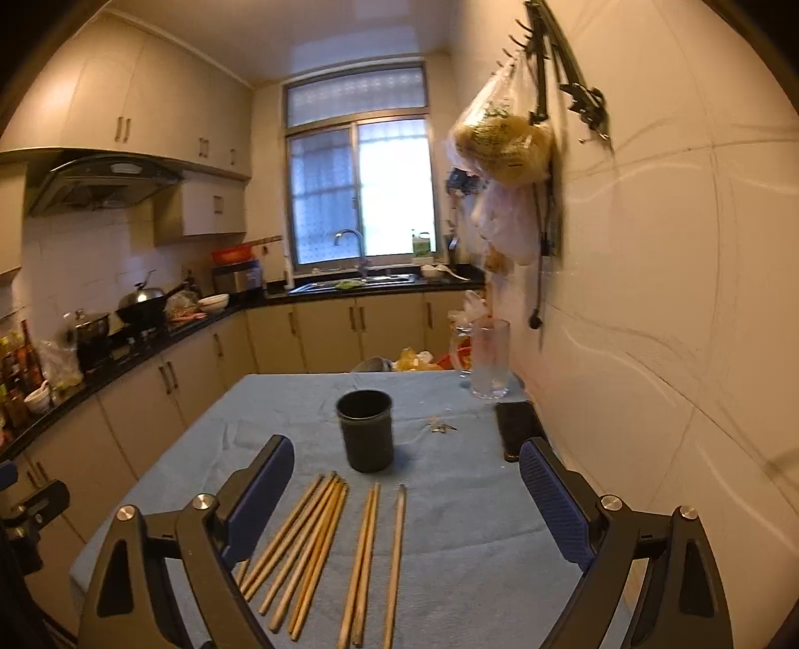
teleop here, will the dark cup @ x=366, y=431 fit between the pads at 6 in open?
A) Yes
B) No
A)
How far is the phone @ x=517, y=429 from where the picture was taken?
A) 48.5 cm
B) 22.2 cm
A)
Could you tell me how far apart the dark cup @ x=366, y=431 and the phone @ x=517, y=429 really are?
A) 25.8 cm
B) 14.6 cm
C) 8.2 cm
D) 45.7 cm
A)
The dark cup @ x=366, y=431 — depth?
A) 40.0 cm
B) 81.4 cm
A)
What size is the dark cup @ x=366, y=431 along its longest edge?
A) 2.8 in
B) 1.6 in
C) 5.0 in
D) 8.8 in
C)
